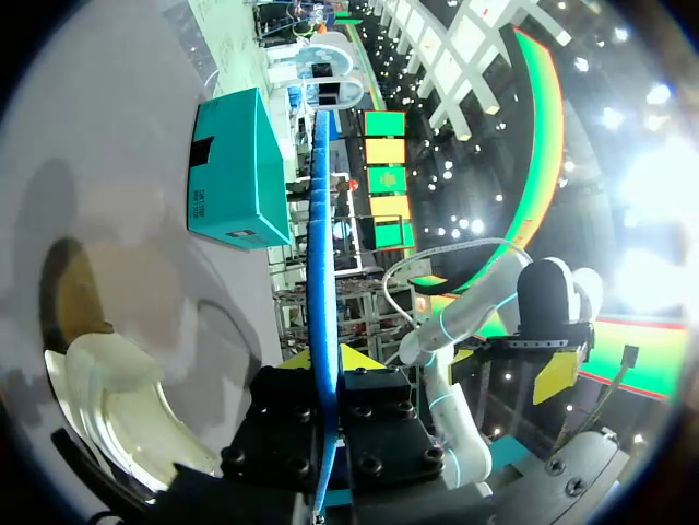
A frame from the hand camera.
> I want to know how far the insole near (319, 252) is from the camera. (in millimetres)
Looks like 64 millimetres.
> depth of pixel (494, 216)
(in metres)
The camera is 4.128 metres from pixel (494, 216).
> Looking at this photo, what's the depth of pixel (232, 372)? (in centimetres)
I'd estimate 42.9 centimetres.
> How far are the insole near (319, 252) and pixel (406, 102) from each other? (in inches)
About 319.3 inches.
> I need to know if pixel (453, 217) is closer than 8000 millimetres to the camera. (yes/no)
yes
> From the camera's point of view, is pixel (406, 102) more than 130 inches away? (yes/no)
yes
